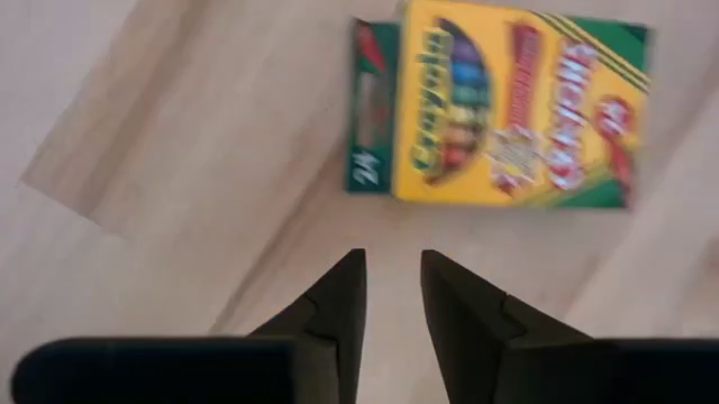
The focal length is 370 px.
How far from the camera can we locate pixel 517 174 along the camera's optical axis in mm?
133

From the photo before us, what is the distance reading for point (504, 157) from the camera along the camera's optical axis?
0.132m

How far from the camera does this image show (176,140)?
0.474ft

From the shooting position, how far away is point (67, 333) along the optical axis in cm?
14.6

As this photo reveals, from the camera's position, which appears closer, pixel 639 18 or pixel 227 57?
pixel 227 57

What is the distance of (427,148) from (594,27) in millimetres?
78

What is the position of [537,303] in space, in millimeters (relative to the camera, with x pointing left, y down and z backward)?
(-84, 47, -173)

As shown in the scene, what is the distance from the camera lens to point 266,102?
148 mm

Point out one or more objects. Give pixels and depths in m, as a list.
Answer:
- crayon box [507,107]: 0.131 m

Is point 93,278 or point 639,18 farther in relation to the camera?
point 639,18

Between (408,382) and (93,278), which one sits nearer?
(93,278)

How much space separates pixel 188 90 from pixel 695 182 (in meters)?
0.239

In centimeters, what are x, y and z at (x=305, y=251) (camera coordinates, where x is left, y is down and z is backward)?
(2.5, 2.0, -15.6)

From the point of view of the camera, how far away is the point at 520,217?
0.167 meters

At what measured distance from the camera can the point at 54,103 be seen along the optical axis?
0.451 feet

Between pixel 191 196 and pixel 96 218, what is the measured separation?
0.124 feet

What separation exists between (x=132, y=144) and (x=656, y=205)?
0.239 m

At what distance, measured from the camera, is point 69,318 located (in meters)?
0.146
